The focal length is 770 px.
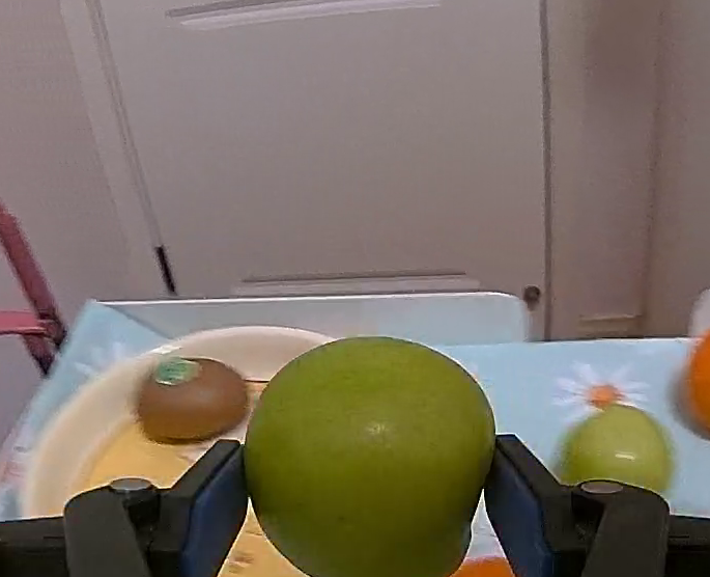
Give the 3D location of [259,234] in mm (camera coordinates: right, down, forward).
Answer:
(-184, -105, 1488)

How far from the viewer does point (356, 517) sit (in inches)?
5.13

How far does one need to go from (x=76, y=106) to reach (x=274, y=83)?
14.48 inches

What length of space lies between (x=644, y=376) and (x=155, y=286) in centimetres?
129.3

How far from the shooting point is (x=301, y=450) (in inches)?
5.25

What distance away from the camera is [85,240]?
1.36 meters

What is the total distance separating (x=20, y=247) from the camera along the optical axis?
23.14 inches

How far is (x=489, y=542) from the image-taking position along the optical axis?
34.9cm

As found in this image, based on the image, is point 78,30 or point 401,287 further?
point 401,287

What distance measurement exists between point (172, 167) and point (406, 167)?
1.446 ft

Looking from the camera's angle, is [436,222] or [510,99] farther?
[436,222]

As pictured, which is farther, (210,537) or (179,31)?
(179,31)

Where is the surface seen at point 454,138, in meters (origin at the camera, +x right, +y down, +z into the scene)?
(0.172, -0.260, 1.321)

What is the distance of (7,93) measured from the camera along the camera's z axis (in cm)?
110.7

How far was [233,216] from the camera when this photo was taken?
4.820 feet

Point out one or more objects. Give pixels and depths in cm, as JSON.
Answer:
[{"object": "smaller green apple", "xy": [617, 447], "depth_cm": 32.6}]

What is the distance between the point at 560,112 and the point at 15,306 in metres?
0.95

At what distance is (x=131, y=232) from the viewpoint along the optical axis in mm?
1505
